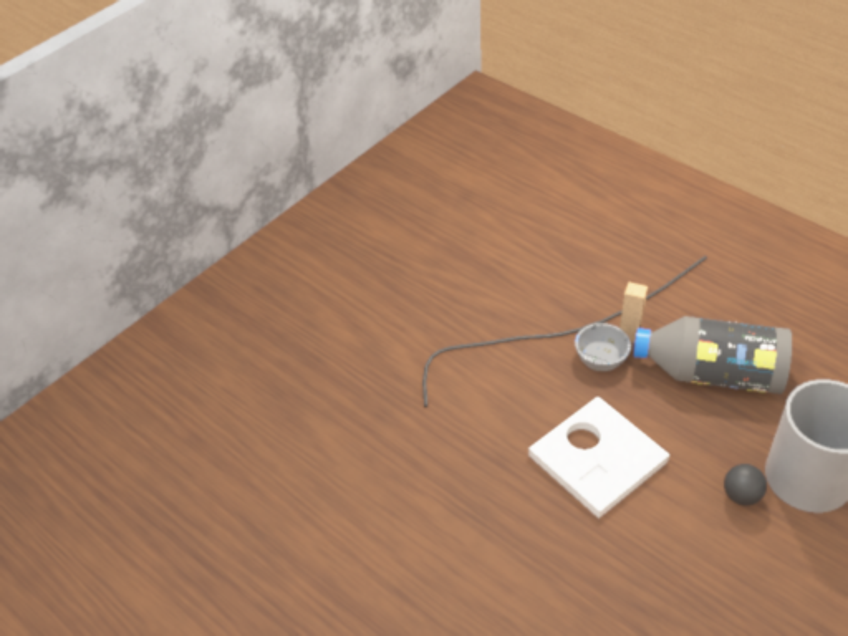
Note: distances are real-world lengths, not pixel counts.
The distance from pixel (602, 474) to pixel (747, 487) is 0.137 m.
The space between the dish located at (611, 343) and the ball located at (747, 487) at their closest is 0.164 m.
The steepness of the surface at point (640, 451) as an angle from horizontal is 0 deg.
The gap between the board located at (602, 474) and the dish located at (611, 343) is 0.036 m.
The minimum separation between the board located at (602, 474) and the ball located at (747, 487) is 0.057 m.
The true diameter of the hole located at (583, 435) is 0.036 m.
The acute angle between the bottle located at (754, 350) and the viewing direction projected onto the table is 75 deg.
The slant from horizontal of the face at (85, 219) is 90 deg.
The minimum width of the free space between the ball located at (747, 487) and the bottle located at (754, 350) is 0.097 m.
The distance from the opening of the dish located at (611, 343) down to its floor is 0.019 m.
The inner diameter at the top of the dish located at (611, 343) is 0.054 m.
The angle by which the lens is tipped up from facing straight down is 42 deg.
